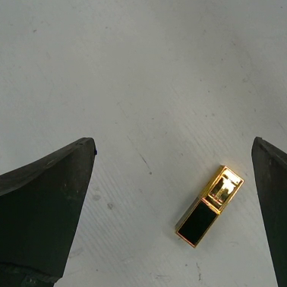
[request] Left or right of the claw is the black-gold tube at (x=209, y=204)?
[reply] Right for the black-gold tube at (x=209, y=204).
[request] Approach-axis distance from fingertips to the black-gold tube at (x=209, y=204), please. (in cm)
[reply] Approximately 2.2 centimeters.
